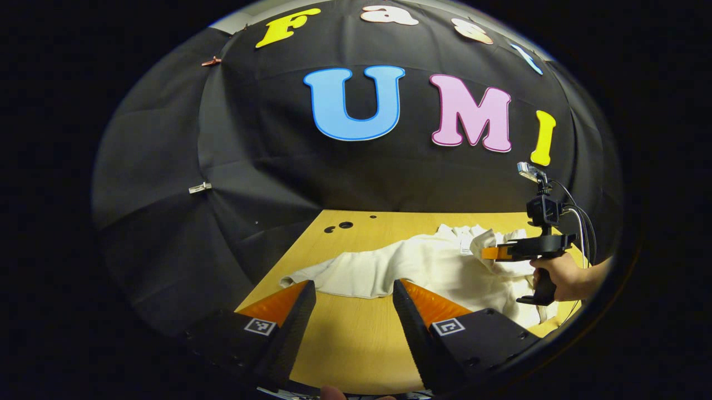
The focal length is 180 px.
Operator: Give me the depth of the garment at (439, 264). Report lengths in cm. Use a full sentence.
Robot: The camera is separated from the garment at (439, 264) by 41.4 centimeters.
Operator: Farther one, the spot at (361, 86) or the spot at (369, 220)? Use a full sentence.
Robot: Given the spot at (361, 86) and the spot at (369, 220), the farther one from the lens is the spot at (369, 220).
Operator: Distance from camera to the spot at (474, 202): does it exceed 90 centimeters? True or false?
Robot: false
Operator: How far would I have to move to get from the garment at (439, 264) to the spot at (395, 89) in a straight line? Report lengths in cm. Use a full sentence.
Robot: Going straight from the garment at (439, 264) to the spot at (395, 89) covers 61.6 centimeters.
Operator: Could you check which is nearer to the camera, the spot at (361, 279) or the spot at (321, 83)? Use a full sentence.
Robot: Of the spot at (361, 279) and the spot at (321, 83), the shallower in depth is the spot at (361, 279).
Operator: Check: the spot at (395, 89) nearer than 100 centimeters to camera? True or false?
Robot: true
